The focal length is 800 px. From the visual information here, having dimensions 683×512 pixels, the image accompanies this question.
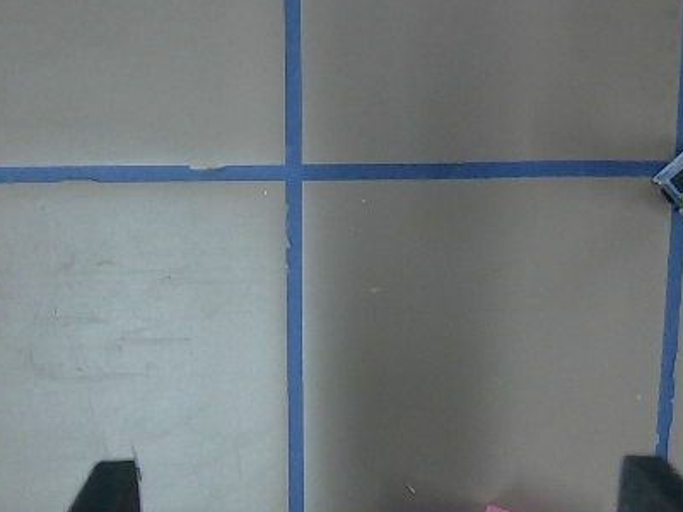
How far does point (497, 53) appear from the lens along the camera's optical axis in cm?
48.5

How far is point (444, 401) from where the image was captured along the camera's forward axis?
0.512 m

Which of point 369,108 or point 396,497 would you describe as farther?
point 396,497

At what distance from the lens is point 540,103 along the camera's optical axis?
49.0 centimetres

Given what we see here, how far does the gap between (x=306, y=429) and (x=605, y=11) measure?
31.5cm

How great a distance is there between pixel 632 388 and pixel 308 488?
21.9cm

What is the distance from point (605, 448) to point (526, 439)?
0.170ft

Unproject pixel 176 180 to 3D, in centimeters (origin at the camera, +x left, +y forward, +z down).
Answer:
(10.1, 48.7, -4.6)

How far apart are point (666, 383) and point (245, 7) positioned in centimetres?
35.3

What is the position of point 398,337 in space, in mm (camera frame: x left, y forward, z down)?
(-36, 505, 51)

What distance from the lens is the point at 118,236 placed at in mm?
490

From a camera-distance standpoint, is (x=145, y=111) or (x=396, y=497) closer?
(x=145, y=111)

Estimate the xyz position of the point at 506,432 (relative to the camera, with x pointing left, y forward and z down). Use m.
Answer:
(-0.106, 0.516, 0.114)

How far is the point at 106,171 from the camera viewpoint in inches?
19.09

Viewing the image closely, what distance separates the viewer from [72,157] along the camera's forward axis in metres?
0.483

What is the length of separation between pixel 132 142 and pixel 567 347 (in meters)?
0.300

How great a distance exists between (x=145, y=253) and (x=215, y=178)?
0.210 feet

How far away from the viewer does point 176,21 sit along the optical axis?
1.558 feet

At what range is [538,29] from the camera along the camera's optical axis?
19.05 inches

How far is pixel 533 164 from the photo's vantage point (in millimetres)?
495

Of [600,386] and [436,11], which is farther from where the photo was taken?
[600,386]
